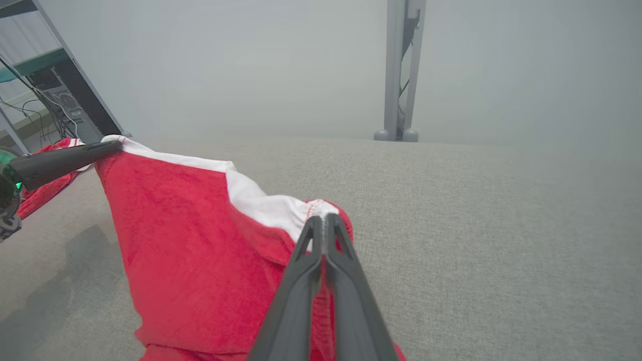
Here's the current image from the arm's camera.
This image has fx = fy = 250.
Depth comparison between the surface at (x=223, y=235) and the surface at (x=58, y=85): which is farther? The surface at (x=58, y=85).
Depth comparison between the surface at (x=138, y=341) and the surface at (x=124, y=147): which is farther? The surface at (x=124, y=147).
Depth comparison between the surface at (x=84, y=286) and the surface at (x=517, y=85): which is farther? The surface at (x=517, y=85).
How far does the surface at (x=210, y=222) lie from the point of view of this shot? 8.8in.
What is the true 3D distance from the surface at (x=517, y=85) to the surface at (x=58, y=85)? 70.1in.
